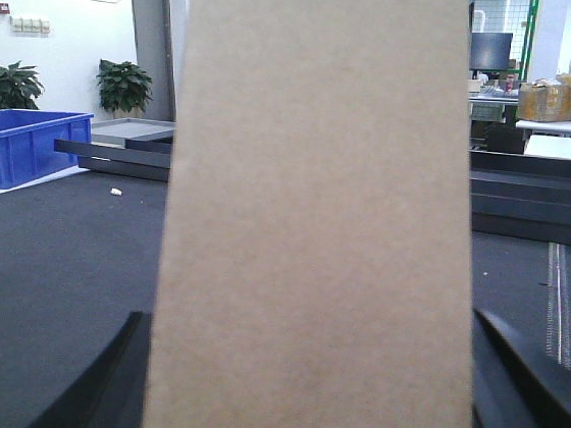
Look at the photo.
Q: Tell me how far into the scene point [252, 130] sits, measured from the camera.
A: 8.8cm
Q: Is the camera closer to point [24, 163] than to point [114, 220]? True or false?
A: false
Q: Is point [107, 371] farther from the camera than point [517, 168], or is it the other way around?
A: point [517, 168]
